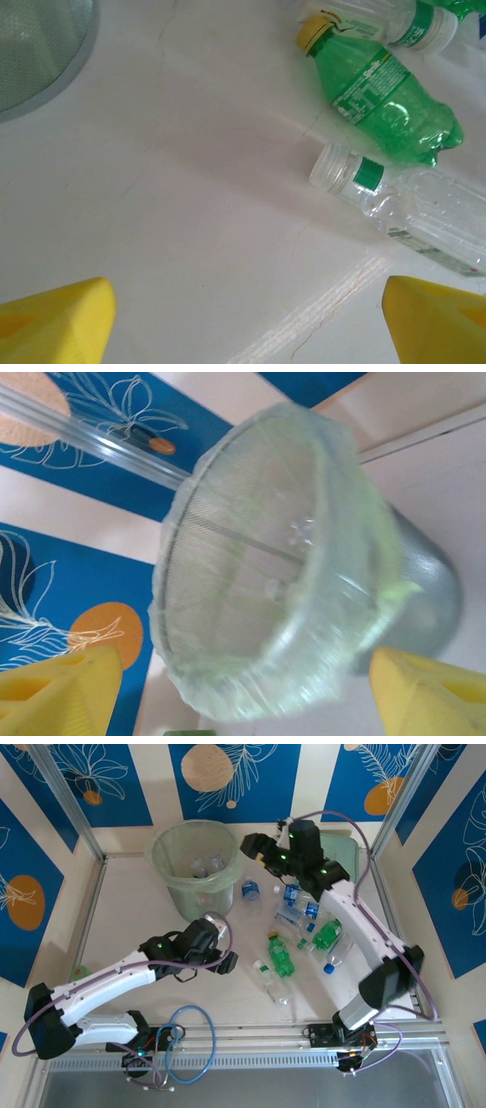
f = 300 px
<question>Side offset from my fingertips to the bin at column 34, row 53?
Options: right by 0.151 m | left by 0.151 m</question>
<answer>left by 0.151 m</answer>
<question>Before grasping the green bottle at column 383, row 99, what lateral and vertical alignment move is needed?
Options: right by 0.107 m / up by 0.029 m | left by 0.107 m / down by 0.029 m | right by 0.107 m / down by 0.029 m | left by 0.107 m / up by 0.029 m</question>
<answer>right by 0.107 m / up by 0.029 m</answer>
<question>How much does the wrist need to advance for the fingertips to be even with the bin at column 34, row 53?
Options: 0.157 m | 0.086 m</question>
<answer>0.157 m</answer>
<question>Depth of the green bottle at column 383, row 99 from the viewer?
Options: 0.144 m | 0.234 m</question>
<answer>0.234 m</answer>
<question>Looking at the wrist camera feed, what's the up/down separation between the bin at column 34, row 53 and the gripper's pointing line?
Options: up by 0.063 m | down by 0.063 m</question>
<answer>up by 0.063 m</answer>
